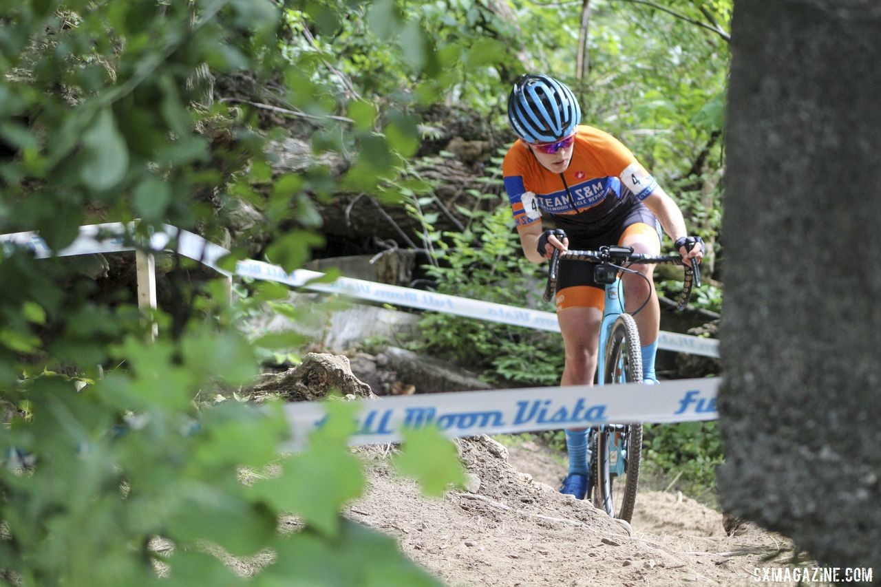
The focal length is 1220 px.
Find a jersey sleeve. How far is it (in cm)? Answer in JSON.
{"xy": [519, 190], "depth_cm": 393.2}
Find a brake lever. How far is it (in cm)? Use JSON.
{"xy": [551, 276], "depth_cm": 362.1}
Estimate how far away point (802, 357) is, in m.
2.043
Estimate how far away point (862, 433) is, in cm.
203.7
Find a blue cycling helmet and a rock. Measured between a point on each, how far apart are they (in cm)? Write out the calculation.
Blue cycling helmet: at (542, 109), depth ≈ 371.5 cm
Rock: at (313, 380), depth ≈ 375.1 cm
Offset across the image ≈ 109.0 cm
Depth offset = 375.1 - 371.5 = 3.6 cm
Straight-line distance = √(offset across the image² + depth offset²) = √(109.0² + 3.6²) = 109.1 cm
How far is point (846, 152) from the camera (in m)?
2.019
